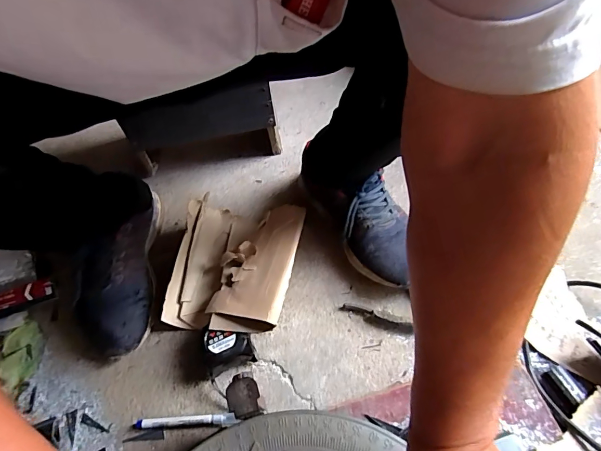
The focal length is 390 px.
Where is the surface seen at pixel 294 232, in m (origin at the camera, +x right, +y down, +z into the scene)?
(-0.009, 0.011, 0.594)

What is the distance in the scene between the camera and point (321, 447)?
0.387m

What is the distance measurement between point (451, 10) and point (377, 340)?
43.8 cm

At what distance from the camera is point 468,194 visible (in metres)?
0.220

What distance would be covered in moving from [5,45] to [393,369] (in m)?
0.494

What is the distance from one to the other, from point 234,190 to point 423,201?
0.503 metres

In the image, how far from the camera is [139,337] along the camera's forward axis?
539 millimetres

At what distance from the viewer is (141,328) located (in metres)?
0.546

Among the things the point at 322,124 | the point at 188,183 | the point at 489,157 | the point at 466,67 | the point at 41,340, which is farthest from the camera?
the point at 322,124

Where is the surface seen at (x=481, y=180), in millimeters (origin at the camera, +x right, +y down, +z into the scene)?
(98, -24, 214)

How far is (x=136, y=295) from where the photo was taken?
21.84 inches

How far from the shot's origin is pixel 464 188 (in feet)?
0.723

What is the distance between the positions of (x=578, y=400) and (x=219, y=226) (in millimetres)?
536

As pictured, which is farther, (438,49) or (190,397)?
(190,397)

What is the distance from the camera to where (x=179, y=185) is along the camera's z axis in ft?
2.392

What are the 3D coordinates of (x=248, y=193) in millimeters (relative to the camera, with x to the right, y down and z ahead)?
(-93, -58, 704)

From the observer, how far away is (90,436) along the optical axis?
1.619 ft

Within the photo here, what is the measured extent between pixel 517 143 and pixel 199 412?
1.561 ft

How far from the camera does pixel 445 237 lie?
240 millimetres

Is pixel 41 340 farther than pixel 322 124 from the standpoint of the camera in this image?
No

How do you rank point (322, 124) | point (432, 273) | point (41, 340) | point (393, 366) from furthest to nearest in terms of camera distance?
point (322, 124)
point (41, 340)
point (393, 366)
point (432, 273)

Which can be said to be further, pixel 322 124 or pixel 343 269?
pixel 322 124

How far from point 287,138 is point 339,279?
1.060 ft
